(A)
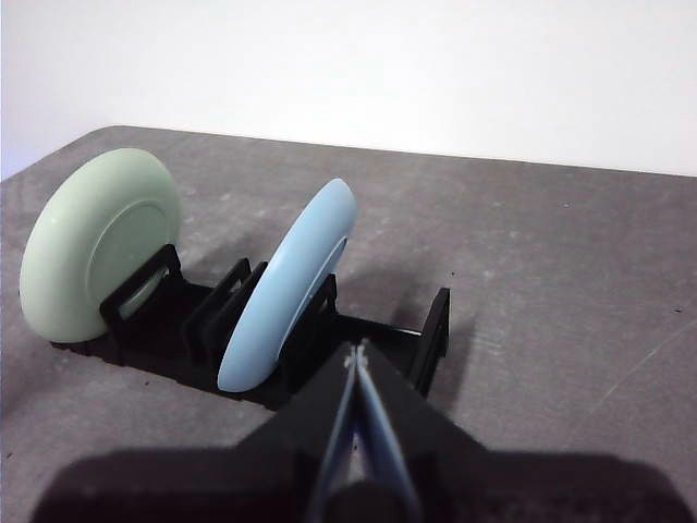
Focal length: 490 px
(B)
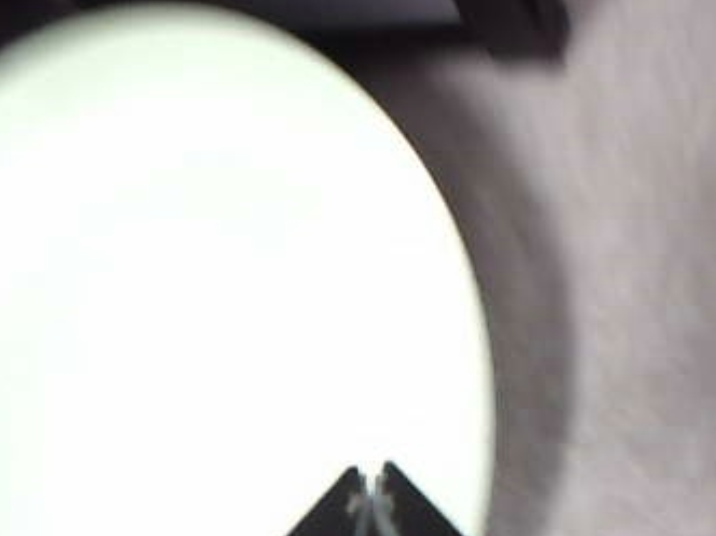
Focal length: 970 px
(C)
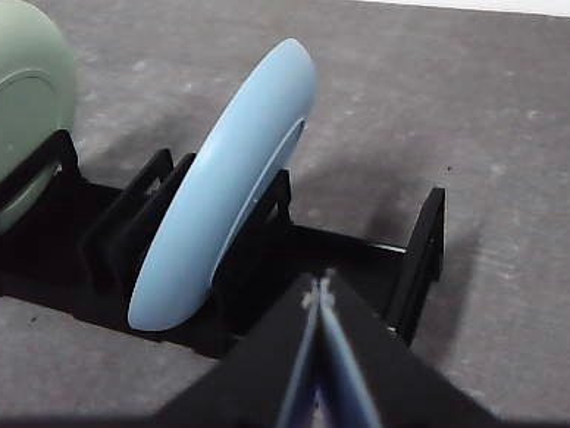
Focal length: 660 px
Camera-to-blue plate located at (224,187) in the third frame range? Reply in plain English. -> I'd say 32.8 cm.
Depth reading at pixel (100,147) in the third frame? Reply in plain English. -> Roughly 63.6 cm.
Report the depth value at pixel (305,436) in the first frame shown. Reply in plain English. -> It's roughly 8.3 cm from the lens.
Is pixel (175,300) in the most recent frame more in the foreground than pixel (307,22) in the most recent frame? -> yes
